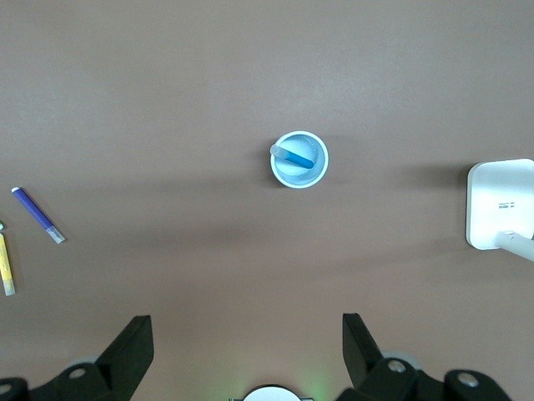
fingertips → the blue marker at (296, 157):
16 inches
fingertips → the blue cup at (322, 167):
15 inches
